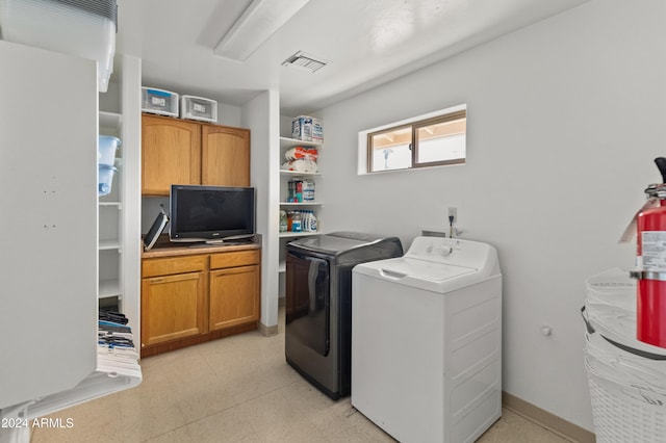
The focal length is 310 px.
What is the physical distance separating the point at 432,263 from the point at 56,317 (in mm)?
1918

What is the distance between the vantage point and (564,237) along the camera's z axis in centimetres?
178

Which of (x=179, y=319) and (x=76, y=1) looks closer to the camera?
(x=76, y=1)

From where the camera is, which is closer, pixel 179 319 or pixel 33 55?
pixel 33 55

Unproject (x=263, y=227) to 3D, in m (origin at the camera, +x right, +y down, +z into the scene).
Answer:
(-0.72, 0.06, 3.21)

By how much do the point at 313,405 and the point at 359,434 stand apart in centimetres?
39

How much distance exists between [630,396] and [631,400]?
0.04 feet

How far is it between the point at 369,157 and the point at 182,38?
6.15ft

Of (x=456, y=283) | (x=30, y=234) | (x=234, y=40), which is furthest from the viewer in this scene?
(x=234, y=40)

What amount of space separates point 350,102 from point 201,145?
158 cm

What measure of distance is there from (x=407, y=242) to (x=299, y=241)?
3.05 feet

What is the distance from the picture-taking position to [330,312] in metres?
2.12

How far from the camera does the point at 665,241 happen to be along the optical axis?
817 millimetres

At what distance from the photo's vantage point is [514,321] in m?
2.00

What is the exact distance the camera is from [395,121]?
9.07 feet

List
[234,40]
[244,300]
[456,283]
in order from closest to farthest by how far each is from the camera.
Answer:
[456,283], [234,40], [244,300]

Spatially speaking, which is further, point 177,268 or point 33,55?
point 177,268

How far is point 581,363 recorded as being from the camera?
171 centimetres

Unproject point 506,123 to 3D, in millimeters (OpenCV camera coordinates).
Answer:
(1130, -641, 2020)

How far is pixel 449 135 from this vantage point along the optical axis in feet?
8.26

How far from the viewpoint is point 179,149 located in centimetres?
295

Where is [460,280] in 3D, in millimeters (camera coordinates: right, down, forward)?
(677, 312, 1645)

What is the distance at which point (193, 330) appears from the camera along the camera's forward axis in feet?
9.36
